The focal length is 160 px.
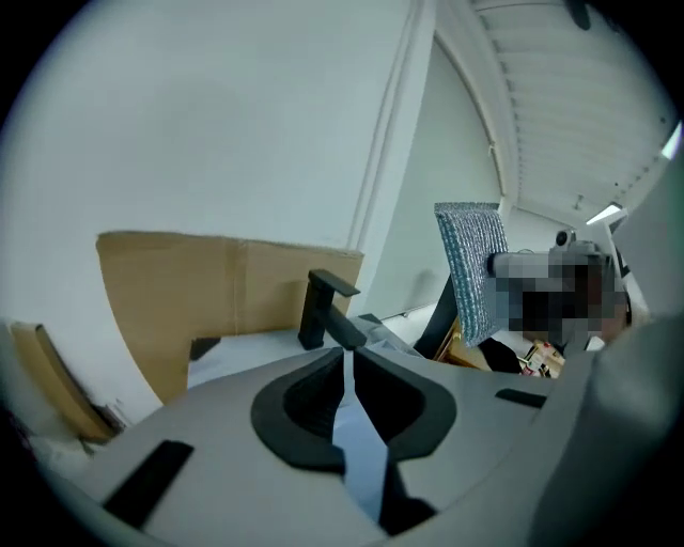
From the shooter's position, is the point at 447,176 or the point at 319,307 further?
the point at 447,176

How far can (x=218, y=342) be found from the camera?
283mm

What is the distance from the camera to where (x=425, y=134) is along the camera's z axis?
2.373 feet

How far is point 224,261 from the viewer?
0.872 feet

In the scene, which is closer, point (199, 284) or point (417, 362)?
point (417, 362)

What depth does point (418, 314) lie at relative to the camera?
4.859 feet

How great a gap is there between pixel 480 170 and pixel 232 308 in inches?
91.14

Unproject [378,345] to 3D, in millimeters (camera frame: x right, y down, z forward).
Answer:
(95, 208, 417)

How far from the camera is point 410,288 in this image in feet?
4.048

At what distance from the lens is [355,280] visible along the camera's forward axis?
0.466 meters

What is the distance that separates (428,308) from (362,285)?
4.680ft

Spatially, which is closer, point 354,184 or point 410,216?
point 354,184

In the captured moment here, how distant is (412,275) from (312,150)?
3.536 ft

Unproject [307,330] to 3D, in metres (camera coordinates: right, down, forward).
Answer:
(-0.080, 0.130, 0.331)

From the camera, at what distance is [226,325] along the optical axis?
301 mm

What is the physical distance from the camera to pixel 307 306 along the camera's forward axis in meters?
0.326

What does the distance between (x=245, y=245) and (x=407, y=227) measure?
902 mm
